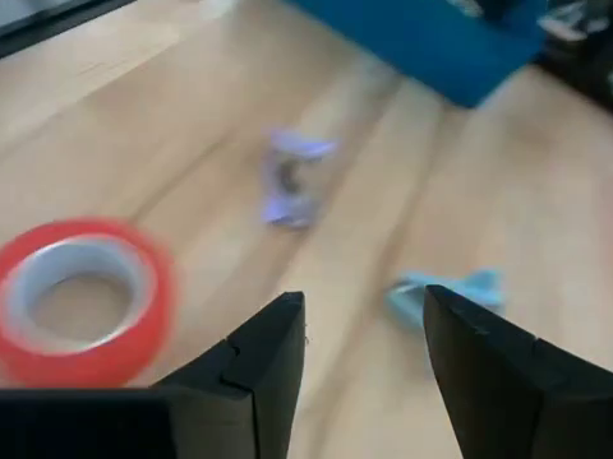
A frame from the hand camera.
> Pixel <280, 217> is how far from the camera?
That's 21.9 cm.
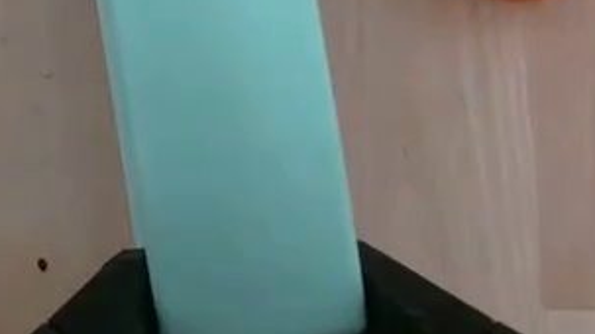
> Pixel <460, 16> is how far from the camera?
That's 17.3 cm.
